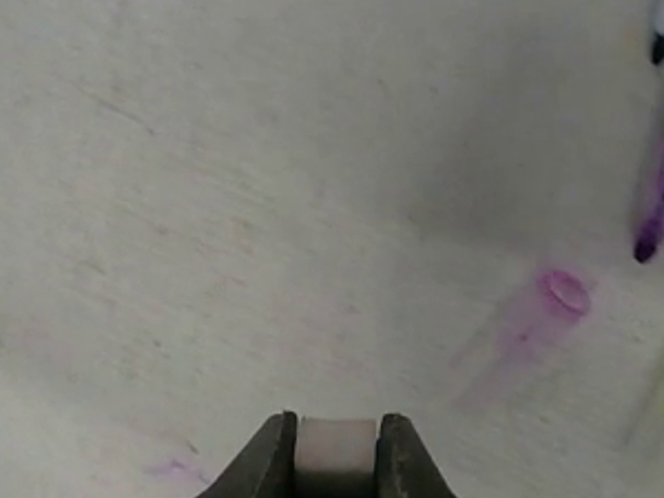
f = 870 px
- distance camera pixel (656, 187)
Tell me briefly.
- Pixel (656, 187) has a depth from the camera of 157 millimeters.
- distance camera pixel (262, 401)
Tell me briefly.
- Pixel (262, 401) has a depth from the camera of 225 millimeters.
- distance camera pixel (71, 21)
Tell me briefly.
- Pixel (71, 21) has a depth from the camera of 197 millimeters.
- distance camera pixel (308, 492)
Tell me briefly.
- Pixel (308, 492) has a depth from the camera of 126 millimeters.
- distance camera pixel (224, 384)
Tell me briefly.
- Pixel (224, 384) has a depth from the camera of 228 millimeters.
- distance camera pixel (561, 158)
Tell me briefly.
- Pixel (561, 158) has a depth from the camera of 167 millimeters.
